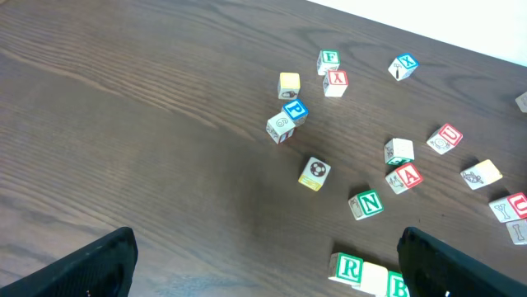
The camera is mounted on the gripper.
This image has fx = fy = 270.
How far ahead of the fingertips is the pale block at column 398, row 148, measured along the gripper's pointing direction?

274 millimeters

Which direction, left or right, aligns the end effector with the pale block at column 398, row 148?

Right

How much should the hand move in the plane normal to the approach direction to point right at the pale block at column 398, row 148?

Right by 190 millimeters, then down by 95 millimeters

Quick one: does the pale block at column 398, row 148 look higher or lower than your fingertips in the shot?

Higher

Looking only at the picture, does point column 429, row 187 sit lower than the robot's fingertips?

Nope

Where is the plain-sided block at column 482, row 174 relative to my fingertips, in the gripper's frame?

Right by 309 millimeters, then down by 127 millimeters, then forward by 253 millimeters

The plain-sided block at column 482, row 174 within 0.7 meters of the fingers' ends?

Yep

